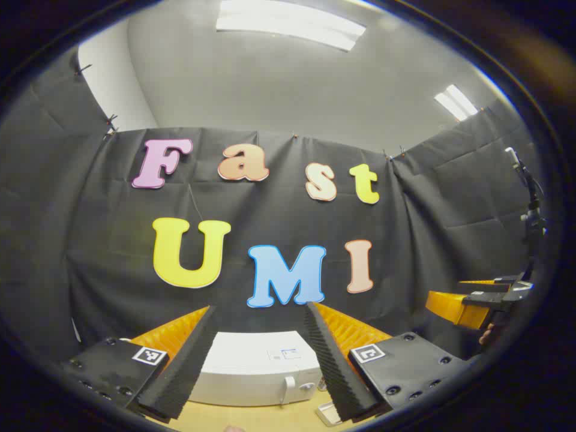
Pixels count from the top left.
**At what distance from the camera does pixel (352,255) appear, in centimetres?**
94.0 cm

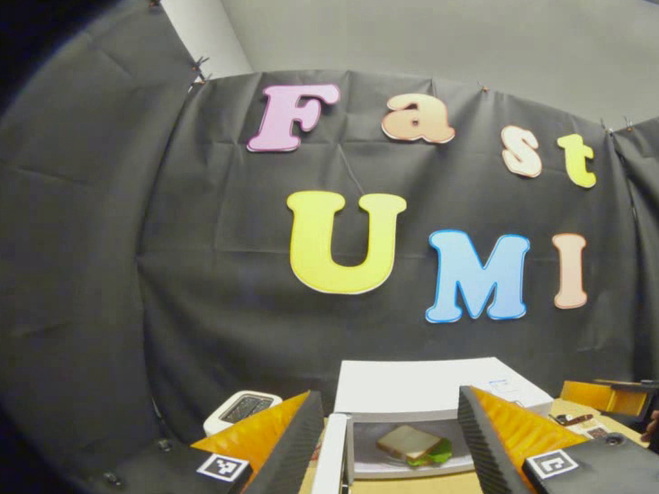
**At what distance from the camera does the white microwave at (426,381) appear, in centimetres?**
53.9 cm

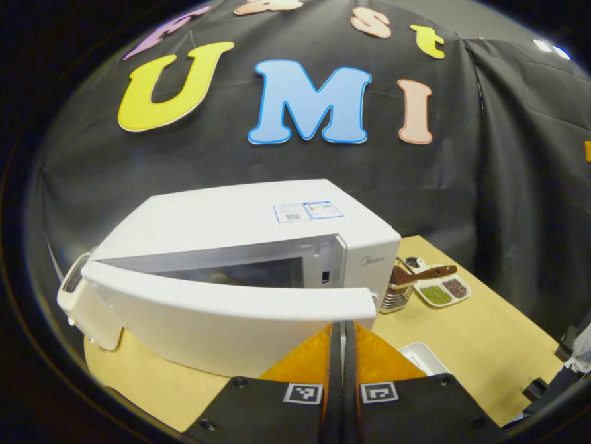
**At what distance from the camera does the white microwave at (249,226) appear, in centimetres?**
26.8 cm

